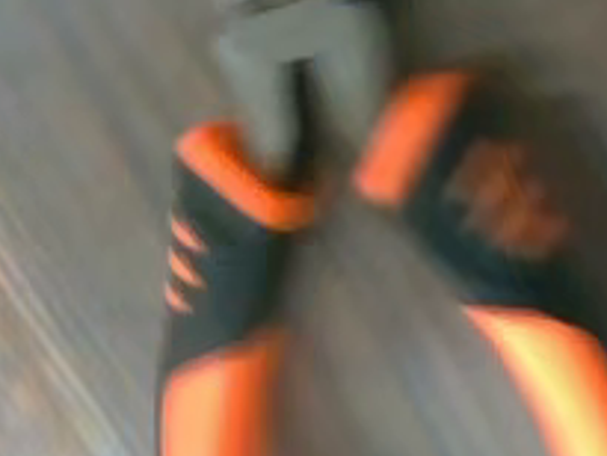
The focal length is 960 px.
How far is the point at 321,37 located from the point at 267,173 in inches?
0.81

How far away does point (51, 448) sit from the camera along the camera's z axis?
0.552 feet

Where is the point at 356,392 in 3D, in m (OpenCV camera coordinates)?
(0.009, 0.026, 0.150)

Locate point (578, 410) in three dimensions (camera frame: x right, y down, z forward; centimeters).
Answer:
(3.8, 2.5, 12.9)

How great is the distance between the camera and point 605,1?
0.407ft

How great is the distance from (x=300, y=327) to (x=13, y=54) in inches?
2.26

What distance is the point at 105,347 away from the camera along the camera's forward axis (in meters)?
0.160

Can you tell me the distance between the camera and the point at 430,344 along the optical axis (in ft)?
0.473

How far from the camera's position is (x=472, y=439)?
0.146 m

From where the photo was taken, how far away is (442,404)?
14.6 centimetres

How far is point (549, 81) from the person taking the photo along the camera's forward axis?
0.423 feet

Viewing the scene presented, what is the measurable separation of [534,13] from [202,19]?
0.047 metres

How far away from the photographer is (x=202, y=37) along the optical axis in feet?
0.464

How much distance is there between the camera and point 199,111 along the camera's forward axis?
0.145m

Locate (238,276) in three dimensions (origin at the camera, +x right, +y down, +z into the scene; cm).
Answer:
(-0.8, 0.7, 14.0)
